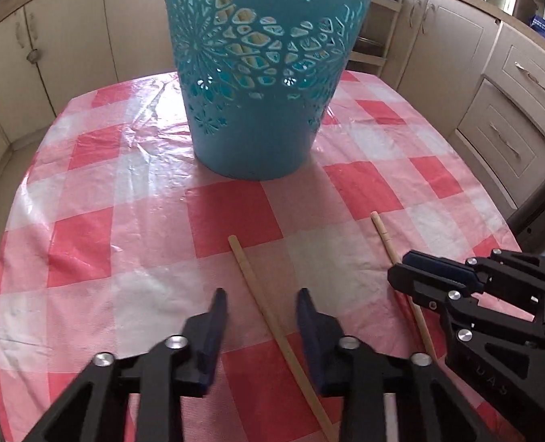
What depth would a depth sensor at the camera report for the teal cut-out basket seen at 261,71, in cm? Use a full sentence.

The teal cut-out basket seen at 261,71 appears at a camera distance of 10.5 cm.

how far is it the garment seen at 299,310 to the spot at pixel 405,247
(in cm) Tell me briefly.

I don't see the garment anywhere in the frame.

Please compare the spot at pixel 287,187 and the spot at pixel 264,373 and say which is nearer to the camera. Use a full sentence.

From the camera's viewpoint, the closer of the spot at pixel 287,187 and the spot at pixel 264,373 is the spot at pixel 264,373.

